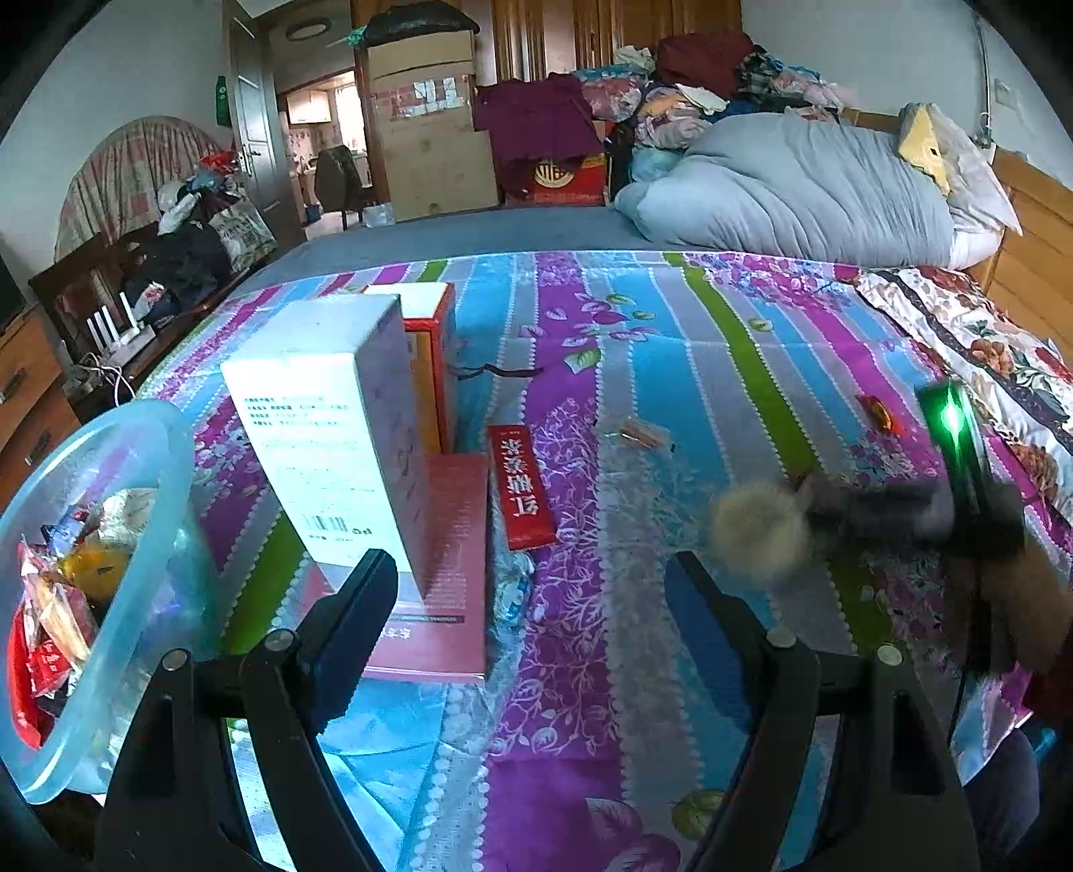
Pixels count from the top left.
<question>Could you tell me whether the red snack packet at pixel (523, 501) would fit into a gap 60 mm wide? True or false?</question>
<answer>True.</answer>
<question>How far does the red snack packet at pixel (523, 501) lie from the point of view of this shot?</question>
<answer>It's 303 mm away.</answer>
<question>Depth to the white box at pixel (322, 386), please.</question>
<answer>The white box at pixel (322, 386) sits about 131 mm away.</answer>
